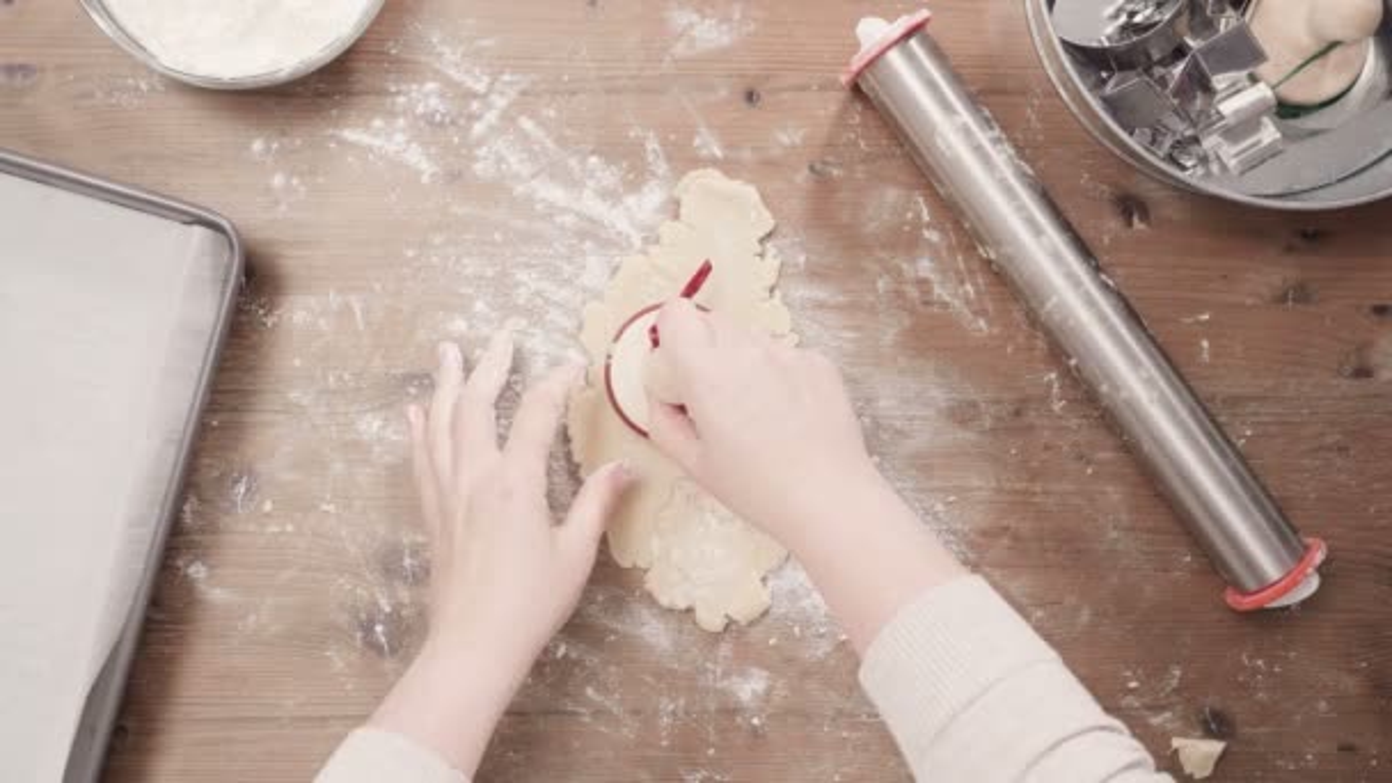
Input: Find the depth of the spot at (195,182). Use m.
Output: 0.915 meters.
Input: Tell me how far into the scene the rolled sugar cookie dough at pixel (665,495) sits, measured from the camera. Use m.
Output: Estimated at 0.897 meters.
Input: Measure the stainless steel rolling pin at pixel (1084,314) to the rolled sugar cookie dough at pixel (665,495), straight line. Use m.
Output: That's roughly 0.262 meters.
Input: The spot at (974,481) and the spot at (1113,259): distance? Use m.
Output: That's roughly 0.158 meters.
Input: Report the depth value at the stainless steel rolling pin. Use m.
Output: Estimated at 0.888 meters.
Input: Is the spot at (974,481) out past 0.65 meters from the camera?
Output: Yes
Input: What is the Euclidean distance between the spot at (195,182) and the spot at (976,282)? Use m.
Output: Estimated: 0.466 meters.
